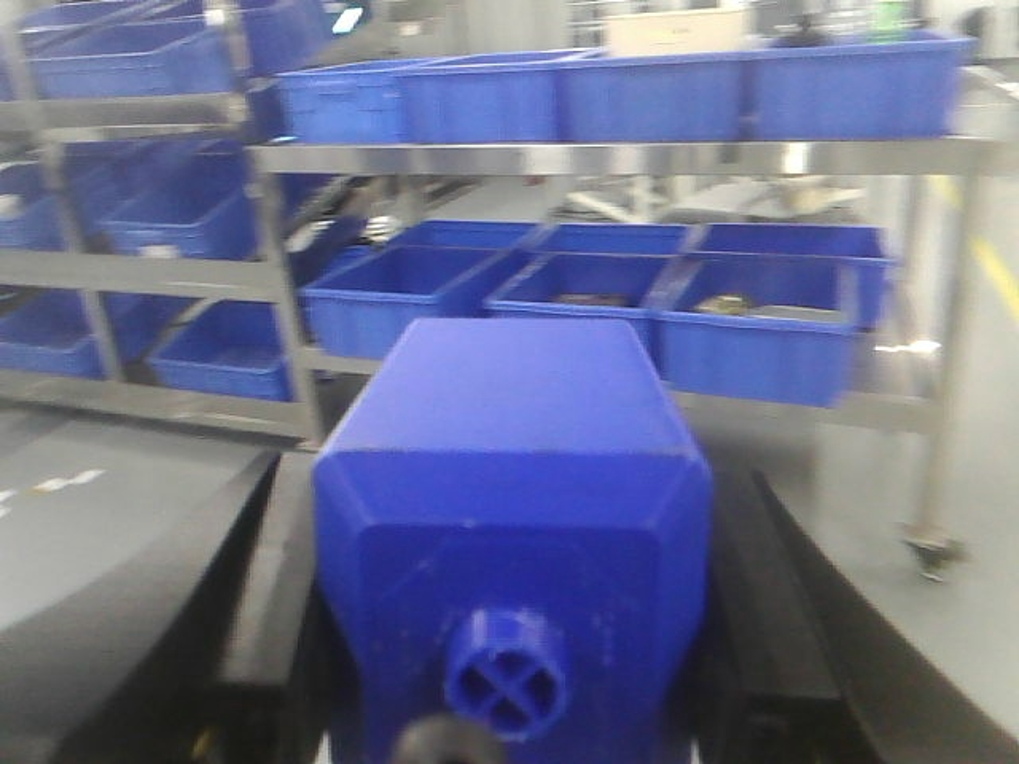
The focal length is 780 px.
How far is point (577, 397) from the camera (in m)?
0.098
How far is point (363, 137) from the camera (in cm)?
181.4
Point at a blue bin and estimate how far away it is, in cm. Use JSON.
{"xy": [851, 88], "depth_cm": 141.1}
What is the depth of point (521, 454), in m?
0.085
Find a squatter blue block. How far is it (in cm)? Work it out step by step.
Pixel: (515, 478)
Edge pixels: (319, 541), (707, 541)
Size in the image = 707 - 319 = 388 px
True size ≈ 4.2 cm
Distance from the camera = focal length × true size / size in the image = 780 × 4.2 / 388 = 8.4 cm
